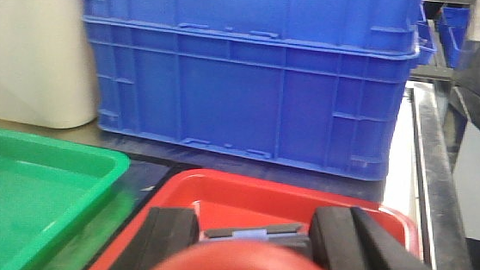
Between the red tray at (225, 199) and the deep blue crate at (304, 108), the distance is 14.3 centimeters.
